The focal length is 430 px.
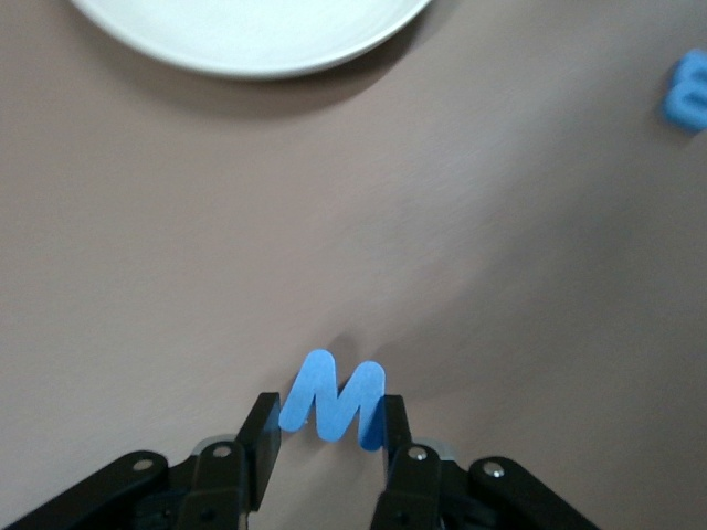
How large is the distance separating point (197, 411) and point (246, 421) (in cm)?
5.5

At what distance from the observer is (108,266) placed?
0.190m

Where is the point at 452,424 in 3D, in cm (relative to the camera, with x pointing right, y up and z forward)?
(4.1, -6.7, 18.5)

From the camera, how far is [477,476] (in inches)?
4.20

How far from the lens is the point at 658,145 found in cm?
21.3

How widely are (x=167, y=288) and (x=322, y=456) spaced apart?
0.326 ft

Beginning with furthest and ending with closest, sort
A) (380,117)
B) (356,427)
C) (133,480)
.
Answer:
1. (380,117)
2. (356,427)
3. (133,480)

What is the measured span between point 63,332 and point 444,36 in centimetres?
22.8

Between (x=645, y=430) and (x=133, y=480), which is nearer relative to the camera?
(x=133, y=480)

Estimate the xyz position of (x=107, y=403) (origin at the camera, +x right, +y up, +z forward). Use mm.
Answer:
(-105, -57, 180)

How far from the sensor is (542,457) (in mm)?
184

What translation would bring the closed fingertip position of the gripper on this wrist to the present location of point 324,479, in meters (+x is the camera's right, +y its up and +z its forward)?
(-0.003, -0.026, 0.014)

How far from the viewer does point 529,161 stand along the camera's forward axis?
8.18 inches

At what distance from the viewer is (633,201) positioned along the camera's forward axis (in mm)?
207

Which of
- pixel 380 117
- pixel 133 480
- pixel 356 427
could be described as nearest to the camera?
pixel 133 480

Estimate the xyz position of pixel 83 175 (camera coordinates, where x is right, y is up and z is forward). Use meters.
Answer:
(-0.126, 0.044, 0.196)

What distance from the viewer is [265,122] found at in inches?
8.07

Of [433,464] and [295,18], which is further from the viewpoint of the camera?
[295,18]

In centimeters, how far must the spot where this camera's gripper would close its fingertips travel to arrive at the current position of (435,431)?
4.9

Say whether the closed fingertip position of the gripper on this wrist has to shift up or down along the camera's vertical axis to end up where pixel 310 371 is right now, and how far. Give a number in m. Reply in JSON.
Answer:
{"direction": "up", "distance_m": 0.024}

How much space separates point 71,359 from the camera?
0.182m

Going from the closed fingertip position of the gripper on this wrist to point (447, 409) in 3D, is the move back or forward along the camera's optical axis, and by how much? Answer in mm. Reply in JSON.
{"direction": "forward", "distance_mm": 22}

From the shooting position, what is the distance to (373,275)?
0.638ft

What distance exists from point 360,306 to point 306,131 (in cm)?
8.7

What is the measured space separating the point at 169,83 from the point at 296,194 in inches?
3.31

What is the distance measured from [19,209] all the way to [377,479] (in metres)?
0.199

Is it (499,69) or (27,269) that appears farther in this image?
(499,69)
